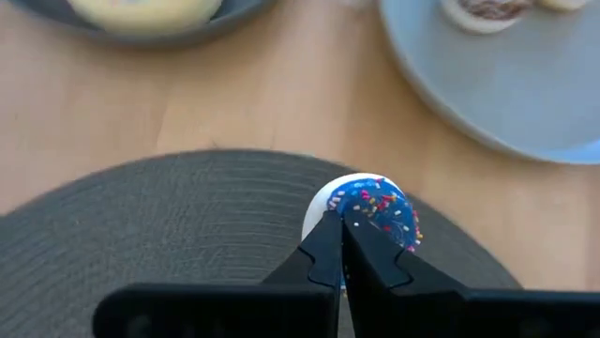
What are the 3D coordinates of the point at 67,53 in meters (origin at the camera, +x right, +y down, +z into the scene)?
(-0.127, -0.064, 0.162)

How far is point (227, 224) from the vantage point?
0.152 m

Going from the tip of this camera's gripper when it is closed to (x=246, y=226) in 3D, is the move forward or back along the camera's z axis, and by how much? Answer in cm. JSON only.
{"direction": "forward", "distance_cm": 4.4}

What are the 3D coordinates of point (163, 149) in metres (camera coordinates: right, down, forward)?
(-0.072, -0.012, 0.157)

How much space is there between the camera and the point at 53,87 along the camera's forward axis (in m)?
0.157

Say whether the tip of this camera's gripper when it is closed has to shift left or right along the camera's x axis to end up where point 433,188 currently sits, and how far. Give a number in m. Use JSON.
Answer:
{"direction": "right", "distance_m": 0.064}

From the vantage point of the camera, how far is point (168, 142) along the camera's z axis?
0.158 meters

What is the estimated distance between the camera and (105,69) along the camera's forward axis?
16.2 centimetres

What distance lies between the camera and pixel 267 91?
171 mm

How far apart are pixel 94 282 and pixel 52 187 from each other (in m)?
0.051

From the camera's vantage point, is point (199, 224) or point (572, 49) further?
point (572, 49)

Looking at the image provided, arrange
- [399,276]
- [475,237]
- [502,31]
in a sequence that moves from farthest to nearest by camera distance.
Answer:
[502,31] > [475,237] > [399,276]

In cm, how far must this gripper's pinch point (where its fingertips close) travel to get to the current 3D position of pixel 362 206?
1.6

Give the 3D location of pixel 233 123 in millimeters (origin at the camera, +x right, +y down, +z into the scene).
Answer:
(-37, -26, 165)

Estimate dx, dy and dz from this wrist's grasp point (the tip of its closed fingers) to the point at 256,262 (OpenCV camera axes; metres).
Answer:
(-0.033, 0.025, 0.040)

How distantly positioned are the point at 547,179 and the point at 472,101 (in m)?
0.065

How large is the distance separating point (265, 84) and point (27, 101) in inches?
4.81

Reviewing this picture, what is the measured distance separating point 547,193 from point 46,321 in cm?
27.0

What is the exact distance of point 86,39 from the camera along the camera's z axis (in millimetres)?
164

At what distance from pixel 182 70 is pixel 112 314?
15.7 cm

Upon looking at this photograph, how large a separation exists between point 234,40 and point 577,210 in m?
0.228

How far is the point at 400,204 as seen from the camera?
12.0 cm

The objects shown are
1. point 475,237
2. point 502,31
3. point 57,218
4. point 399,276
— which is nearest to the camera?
point 399,276

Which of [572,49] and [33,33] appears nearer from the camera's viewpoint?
[33,33]

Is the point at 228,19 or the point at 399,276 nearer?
the point at 399,276

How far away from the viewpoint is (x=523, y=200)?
0.582ft

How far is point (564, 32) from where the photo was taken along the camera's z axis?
0.200 m
